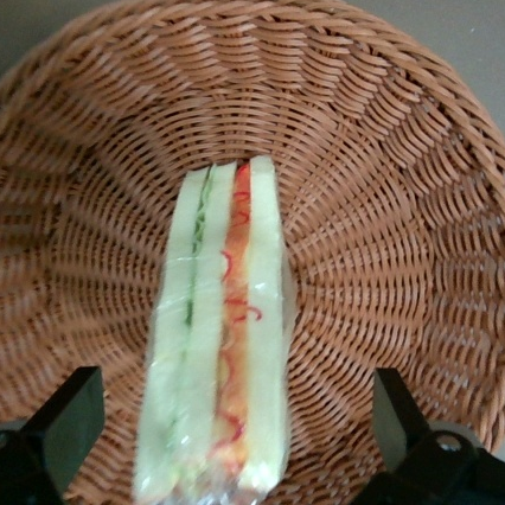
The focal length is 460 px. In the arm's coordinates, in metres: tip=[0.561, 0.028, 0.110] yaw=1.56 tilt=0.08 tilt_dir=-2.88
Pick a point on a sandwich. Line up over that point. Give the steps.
Sandwich: at (219, 328)
Spot straight below the gripper: (241, 373)
Gap right in the image ≈ -0.009 m
Gap up in the image ≈ 0.013 m
Image right, in the arm's axes = (cos(yaw), sin(yaw)) = (cos(1.56), sin(1.56)) = (0.011, 1.000)
Image up, in the arm's axes = (-sin(yaw), cos(yaw)) = (-1.000, 0.011)
Move = gap right × image right + gap up × image up = -0.009 × (0.011, 1.000) + 0.013 × (-1.000, 0.011) = (-0.013, -0.009) m
Target = tip + move = (0.561, 0.028) + (-0.013, -0.009) = (0.548, 0.019) m
Distance to move = √((-0.013)² + (-0.009)²) = 0.016 m
Already lined up (within 0.02 m)? 0.016 < 0.02, so yes
